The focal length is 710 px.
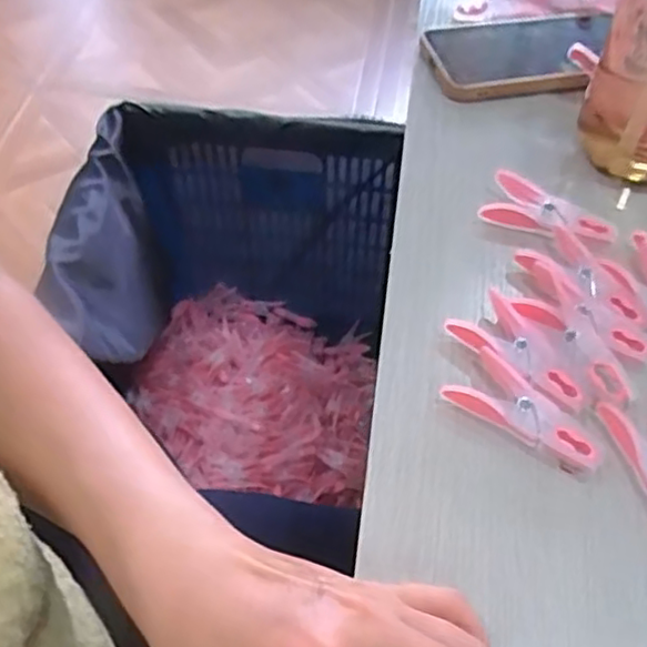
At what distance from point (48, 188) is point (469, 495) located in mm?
1556

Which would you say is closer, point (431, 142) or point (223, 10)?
point (431, 142)

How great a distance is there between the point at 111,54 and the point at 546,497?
1958 mm

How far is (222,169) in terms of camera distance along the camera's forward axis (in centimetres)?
116.8

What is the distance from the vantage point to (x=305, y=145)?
110.4 cm

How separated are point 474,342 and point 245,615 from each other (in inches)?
7.45

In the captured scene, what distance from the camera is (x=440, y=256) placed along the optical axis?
42.0 centimetres

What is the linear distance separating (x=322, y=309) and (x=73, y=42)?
1.17 m

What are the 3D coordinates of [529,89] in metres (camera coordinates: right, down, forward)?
(0.144, -0.157, 0.518)

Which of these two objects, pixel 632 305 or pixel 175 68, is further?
pixel 175 68

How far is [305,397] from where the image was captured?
1.09 m

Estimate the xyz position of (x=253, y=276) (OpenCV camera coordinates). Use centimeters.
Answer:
(-12.1, -7.5, 134.4)

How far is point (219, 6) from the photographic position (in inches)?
83.95

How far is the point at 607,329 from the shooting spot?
0.36 metres

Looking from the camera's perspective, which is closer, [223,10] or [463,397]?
[463,397]

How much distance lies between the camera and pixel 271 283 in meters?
1.35

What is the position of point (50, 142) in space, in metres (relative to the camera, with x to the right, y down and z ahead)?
(-0.586, -0.375, 1.717)

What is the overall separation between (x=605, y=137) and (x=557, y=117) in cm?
4.5

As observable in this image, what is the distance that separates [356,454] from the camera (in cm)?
102.8

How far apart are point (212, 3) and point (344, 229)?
1204 millimetres

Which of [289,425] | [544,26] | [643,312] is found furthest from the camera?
[289,425]

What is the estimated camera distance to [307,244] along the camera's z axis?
4.198 feet

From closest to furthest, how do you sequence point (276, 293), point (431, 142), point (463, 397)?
point (463, 397)
point (431, 142)
point (276, 293)
